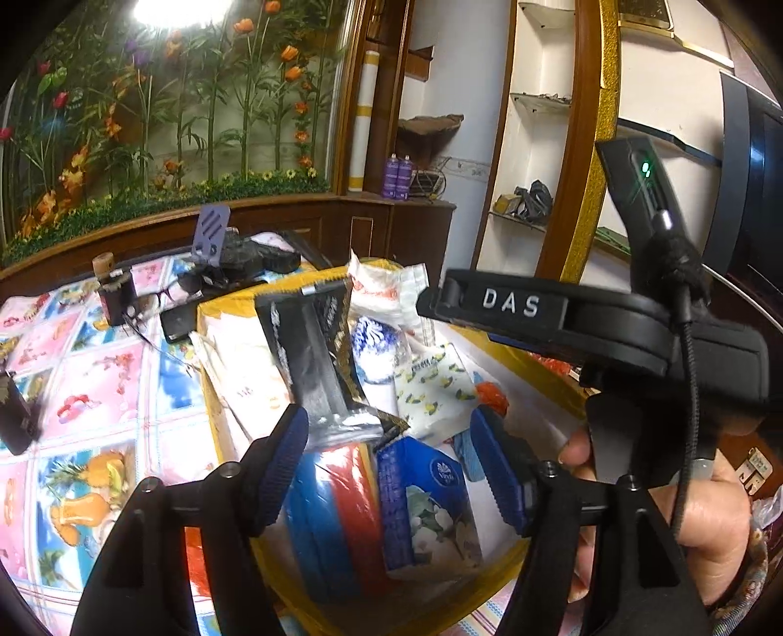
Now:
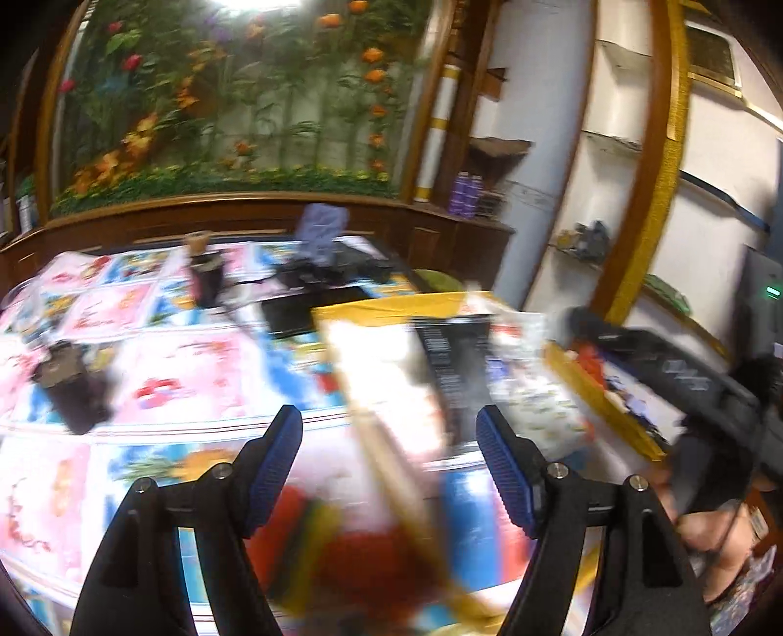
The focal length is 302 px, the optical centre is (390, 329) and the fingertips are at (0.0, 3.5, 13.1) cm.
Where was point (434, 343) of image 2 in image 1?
[273, 318]
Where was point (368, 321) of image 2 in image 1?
[250, 311]
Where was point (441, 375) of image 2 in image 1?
[279, 351]
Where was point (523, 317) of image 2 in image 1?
[397, 276]
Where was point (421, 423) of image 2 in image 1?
[269, 406]
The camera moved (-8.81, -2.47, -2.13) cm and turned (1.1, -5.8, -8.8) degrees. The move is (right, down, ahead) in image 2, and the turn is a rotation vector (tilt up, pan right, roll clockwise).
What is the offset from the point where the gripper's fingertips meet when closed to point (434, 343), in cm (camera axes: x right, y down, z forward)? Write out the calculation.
Match in image 1: (273, 318)
Lens distortion: small
Without the rotation = (273, 318) rotated by (-1.1, 5.8, 8.8) degrees = (309, 309)
Parallax in x = 309 - 434 = -125 px
Pixels from centre = 309 - 390 = -81 px
Depth = (focal length · move right - pixels from centre · move ahead) / parallax = (302 · (-8.81) - (-81) · (-2.13)) / (-125) = (-2660.62 - 172.53) / (-125) = -2833.15 / (-125) = 22.7 cm
Right of the camera = (x - centre x) · depth / focal length = (434 - 390) · 22.7 / 302 = 3.3 cm
Down from the camera = (y - centre y) · depth / focal length = (343 - 329) · 22.7 / 302 = 1.1 cm
Offset = (right, down, depth) - fingertips = (3.3, 1.1, 22.7) - (0.0, 3.5, 13.1) = (3.3, -2.4, 9.6) cm
Is that point where the fingertips would close? no
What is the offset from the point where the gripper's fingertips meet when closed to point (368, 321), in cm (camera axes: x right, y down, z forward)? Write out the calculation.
Match in image 1: (250, 311)
Lens distortion: too large to triangulate
Estimated depth ≈ 34.0 cm
Right of the camera = (x - centre x) · depth / focal length = (368 - 390) · 34.0 / 302 = -2.5 cm
Down from the camera = (y - centre y) · depth / focal length = (321 - 329) · 34.0 / 302 = -0.9 cm
Offset = (right, down, depth) - fingertips = (-2.5, -0.9, 34.0) - (0.0, 3.5, 13.1) = (-2.5, -4.4, 20.9) cm
Is that point where the fingertips would close? no
